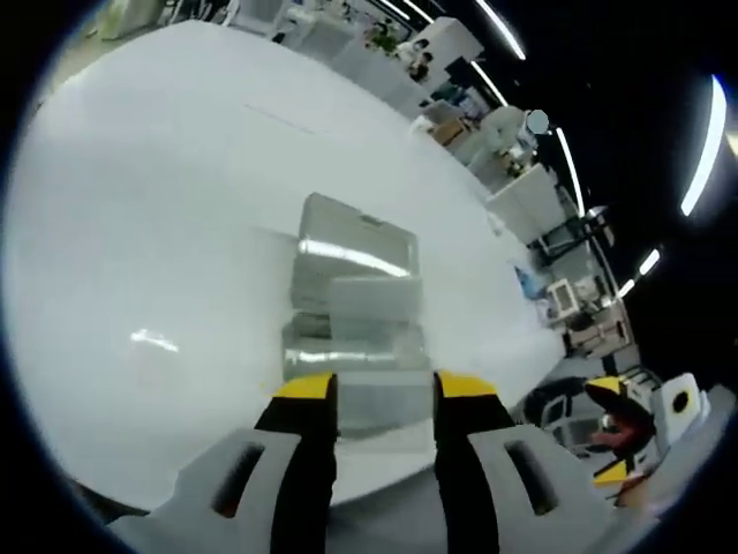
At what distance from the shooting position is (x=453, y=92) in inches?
111.82

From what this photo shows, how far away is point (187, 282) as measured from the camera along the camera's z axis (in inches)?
6.98

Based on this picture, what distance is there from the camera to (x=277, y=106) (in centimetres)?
39.3

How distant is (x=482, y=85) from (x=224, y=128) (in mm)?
5144

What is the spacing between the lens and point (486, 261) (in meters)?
0.732

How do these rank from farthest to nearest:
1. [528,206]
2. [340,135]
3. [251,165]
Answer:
[528,206], [340,135], [251,165]

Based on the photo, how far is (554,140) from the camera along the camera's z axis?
350.2 centimetres

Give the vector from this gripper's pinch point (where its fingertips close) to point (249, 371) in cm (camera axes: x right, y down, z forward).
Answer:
(-11.3, 4.2, 6.0)

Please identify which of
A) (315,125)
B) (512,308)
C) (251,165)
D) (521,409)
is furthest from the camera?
(521,409)

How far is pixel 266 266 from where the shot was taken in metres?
0.247

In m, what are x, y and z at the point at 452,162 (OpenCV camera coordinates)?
(0.383, -0.549, 1.147)

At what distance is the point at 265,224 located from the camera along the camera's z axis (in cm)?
26.8

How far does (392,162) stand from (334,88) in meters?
0.372

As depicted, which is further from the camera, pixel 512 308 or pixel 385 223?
pixel 512 308

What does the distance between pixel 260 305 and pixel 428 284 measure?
0.300 m

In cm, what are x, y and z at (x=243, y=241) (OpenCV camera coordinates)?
(-14.7, -2.9, 23.9)

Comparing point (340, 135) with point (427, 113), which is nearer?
point (340, 135)

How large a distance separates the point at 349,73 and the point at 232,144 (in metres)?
0.863

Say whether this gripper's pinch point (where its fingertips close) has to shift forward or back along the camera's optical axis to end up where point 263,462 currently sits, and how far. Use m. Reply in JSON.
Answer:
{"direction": "back", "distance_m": 0.080}

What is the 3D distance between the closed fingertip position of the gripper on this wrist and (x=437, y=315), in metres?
0.310

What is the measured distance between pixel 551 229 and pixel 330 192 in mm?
1653

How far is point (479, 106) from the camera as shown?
145.82 inches

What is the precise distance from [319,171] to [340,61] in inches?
31.64

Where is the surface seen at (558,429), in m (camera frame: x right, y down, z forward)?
(1.538, 1.379, 1.311)

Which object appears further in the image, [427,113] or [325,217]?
[427,113]

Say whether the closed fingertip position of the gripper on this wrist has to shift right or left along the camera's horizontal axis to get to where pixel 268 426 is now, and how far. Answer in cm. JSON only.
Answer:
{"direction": "left", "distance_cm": 3.3}

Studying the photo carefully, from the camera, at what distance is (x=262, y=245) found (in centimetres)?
25.4
